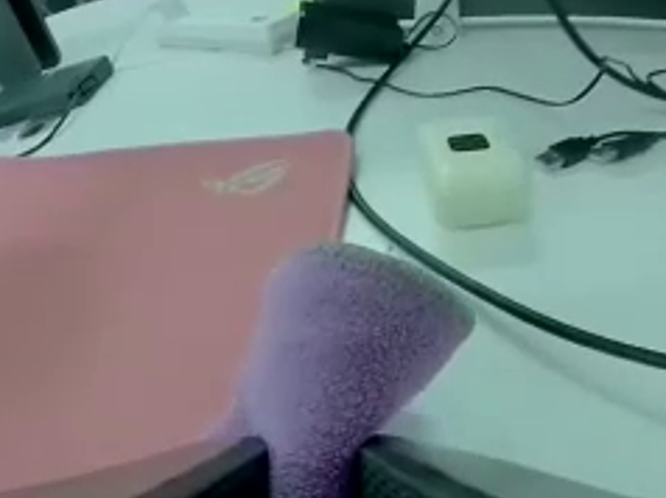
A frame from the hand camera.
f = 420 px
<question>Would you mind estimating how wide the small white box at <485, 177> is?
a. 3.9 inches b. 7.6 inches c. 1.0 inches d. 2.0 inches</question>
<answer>d</answer>
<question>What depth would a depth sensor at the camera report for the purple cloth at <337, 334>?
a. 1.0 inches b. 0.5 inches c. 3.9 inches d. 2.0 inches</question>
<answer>c</answer>
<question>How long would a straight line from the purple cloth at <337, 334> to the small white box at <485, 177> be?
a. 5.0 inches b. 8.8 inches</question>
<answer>a</answer>
